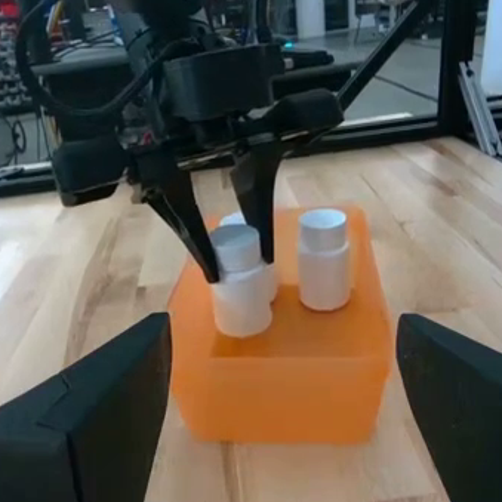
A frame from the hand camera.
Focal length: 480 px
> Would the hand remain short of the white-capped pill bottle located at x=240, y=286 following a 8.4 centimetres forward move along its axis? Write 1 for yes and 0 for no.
1
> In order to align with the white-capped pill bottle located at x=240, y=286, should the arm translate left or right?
Should be left.
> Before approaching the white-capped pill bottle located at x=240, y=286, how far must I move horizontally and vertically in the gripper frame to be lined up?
You'd move 1.2 centimetres left and 7.5 centimetres down.
